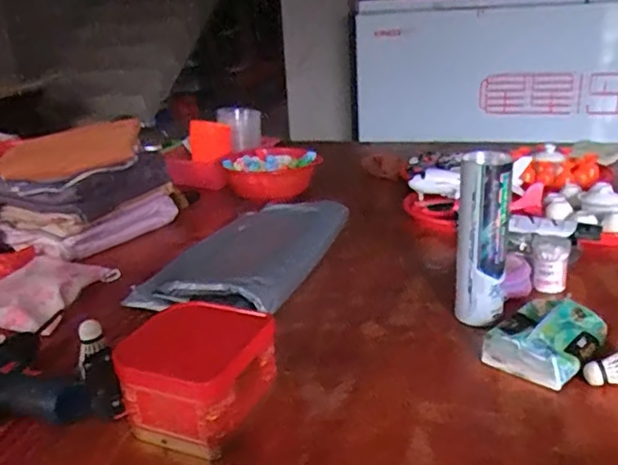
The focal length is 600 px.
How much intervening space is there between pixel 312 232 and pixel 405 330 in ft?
1.206

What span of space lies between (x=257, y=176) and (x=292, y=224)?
0.808 feet

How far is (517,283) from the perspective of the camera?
0.896 m

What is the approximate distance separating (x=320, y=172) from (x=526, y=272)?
23.37 inches

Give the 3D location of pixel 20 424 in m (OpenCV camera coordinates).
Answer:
(-0.327, 0.217, 0.677)

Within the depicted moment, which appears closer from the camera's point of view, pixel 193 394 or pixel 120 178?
pixel 193 394

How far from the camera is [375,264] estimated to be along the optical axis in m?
1.044

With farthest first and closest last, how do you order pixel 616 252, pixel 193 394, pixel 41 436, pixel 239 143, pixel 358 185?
1. pixel 239 143
2. pixel 358 185
3. pixel 616 252
4. pixel 41 436
5. pixel 193 394

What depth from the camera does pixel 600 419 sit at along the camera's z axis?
64.1 centimetres

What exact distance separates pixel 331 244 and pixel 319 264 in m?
0.080

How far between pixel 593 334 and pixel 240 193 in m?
0.870

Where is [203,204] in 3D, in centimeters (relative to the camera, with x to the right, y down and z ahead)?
(-24.6, -6.6, 140.0)

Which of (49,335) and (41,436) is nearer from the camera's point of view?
(41,436)

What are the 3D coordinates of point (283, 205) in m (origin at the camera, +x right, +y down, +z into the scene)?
(-0.054, -0.056, 1.251)

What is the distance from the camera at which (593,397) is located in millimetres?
675

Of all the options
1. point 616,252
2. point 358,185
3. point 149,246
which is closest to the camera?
point 616,252

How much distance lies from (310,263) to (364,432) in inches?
19.11

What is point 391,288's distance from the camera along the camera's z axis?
0.943 metres

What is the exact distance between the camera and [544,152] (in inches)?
54.72

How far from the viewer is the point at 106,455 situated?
0.637 meters

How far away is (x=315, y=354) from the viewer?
31.34 inches

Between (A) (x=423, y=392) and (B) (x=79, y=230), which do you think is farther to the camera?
(B) (x=79, y=230)

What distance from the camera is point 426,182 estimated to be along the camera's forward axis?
1209 millimetres
